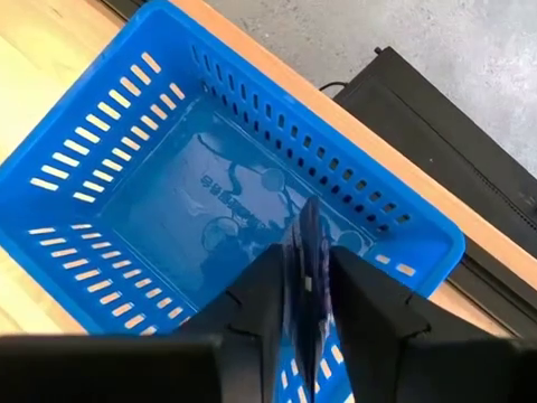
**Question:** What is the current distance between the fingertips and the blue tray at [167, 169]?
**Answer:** 11.5 cm.

